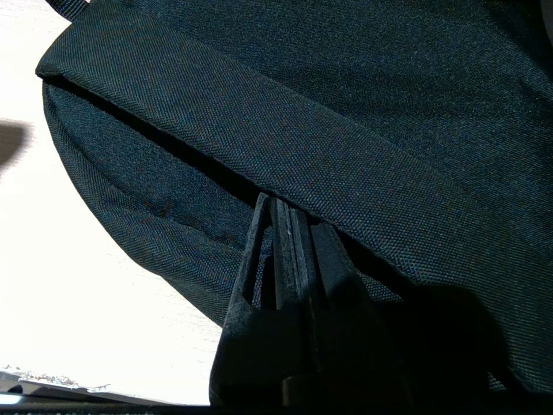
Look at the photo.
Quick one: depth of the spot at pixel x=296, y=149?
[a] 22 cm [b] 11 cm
b

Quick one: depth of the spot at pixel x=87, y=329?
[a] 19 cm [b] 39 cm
a

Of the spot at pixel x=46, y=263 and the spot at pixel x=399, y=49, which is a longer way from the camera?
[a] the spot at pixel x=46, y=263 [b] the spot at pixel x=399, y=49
a

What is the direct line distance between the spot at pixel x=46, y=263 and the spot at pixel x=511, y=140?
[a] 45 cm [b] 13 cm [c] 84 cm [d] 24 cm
d

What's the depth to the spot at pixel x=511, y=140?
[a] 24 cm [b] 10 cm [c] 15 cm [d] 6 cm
c

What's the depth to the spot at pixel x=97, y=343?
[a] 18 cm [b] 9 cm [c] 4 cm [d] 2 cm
a

